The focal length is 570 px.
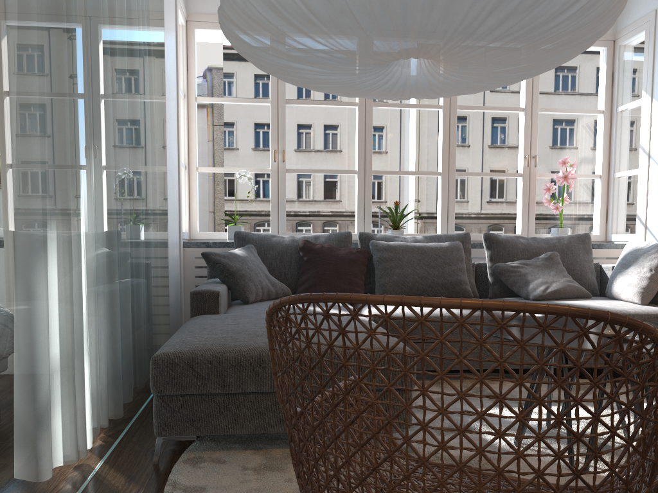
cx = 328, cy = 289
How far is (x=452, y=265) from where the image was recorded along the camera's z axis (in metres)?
3.82

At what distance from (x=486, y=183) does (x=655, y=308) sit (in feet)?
168

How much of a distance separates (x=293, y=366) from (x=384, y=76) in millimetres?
1631

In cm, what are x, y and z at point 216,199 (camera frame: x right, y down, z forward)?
(-1192, -944, 6007)

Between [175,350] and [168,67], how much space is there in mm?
2199

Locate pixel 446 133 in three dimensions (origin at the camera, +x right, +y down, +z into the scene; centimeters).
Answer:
(95, -125, 458)

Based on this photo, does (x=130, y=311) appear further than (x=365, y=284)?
No

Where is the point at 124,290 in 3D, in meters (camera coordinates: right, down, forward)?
(-0.87, 0.01, 2.41)

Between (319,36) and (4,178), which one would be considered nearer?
(4,178)

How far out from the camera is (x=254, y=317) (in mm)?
2729

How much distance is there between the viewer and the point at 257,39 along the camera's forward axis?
1991 millimetres

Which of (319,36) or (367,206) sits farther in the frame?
(367,206)

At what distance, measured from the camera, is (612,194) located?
15.5 ft

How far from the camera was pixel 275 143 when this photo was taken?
4.44 m

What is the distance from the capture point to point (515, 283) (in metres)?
3.80

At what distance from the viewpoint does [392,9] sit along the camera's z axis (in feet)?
5.50

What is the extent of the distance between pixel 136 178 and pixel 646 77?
12.6 feet

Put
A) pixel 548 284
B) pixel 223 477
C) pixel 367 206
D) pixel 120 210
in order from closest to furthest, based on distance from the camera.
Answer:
1. pixel 223 477
2. pixel 120 210
3. pixel 548 284
4. pixel 367 206

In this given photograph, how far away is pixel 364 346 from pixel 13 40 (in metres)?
1.43

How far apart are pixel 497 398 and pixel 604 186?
15.0ft

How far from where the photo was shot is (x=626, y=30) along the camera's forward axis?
4514 mm

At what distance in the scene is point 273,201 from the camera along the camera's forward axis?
4.47 meters

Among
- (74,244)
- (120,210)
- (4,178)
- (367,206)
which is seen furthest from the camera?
(367,206)
